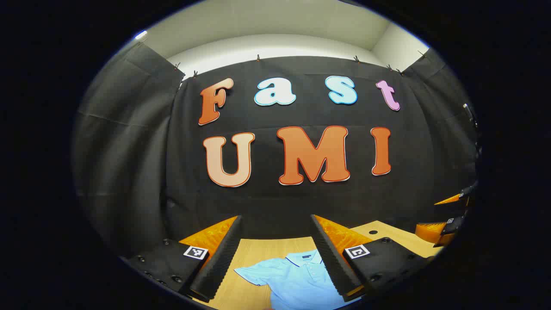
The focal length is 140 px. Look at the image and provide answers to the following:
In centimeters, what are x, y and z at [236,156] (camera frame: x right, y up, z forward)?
(-20.7, 0.7, 70.9)

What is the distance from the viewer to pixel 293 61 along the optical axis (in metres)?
0.720

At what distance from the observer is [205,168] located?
2.334ft

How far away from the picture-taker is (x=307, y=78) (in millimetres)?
714

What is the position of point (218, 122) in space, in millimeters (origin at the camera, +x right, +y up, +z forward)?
(-335, 237, 743)

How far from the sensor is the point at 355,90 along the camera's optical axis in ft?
2.257

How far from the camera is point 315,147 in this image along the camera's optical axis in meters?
0.687

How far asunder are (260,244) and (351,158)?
0.727 metres

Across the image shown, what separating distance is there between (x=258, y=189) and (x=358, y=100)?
0.854 meters

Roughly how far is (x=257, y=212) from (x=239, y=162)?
320 mm

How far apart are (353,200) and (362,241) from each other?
2.447ft

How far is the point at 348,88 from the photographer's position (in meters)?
0.692

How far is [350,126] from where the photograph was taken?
0.677m

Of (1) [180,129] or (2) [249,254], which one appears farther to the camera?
(1) [180,129]

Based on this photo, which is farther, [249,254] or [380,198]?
[380,198]

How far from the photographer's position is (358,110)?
0.684 meters

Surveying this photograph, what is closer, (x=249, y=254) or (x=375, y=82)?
(x=249, y=254)

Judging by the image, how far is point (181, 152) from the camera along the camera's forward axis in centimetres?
73.8

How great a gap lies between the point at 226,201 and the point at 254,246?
320 mm

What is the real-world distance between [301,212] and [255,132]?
542 mm

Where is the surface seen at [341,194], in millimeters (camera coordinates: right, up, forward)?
(364, -233, 678)
